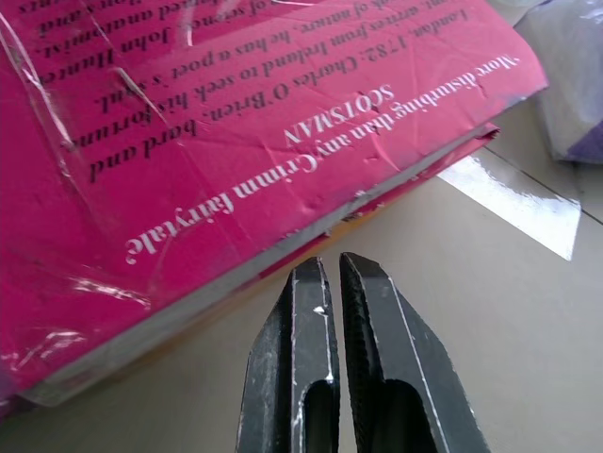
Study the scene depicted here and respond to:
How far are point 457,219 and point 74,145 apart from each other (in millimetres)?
158

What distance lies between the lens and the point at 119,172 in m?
0.090

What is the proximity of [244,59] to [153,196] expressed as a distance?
4.9 centimetres

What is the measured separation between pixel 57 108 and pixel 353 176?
0.078 metres

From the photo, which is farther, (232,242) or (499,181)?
(499,181)

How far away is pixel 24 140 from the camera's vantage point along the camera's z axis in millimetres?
89

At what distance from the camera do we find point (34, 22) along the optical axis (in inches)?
3.92

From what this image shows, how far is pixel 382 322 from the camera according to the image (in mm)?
69

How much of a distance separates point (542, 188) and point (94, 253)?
21.8 cm

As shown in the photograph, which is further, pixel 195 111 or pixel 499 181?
pixel 499 181

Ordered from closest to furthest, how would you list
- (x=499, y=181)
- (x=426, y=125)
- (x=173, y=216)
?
(x=173, y=216), (x=426, y=125), (x=499, y=181)

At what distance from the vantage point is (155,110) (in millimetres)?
97

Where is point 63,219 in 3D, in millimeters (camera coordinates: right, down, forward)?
(-53, -2, 84)

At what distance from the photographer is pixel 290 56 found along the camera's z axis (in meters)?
0.111

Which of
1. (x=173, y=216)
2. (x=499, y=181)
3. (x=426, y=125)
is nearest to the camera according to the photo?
(x=173, y=216)

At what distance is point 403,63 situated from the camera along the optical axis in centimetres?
11.9

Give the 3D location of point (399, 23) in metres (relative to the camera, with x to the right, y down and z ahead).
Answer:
(0.035, -0.069, 0.126)

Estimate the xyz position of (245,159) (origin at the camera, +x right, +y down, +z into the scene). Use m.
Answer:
(-0.013, -0.017, 0.096)

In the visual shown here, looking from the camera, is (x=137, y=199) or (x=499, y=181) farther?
(x=499, y=181)

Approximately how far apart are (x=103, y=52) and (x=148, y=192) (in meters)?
0.044

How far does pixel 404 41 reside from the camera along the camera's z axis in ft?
0.403

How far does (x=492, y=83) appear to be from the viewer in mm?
124
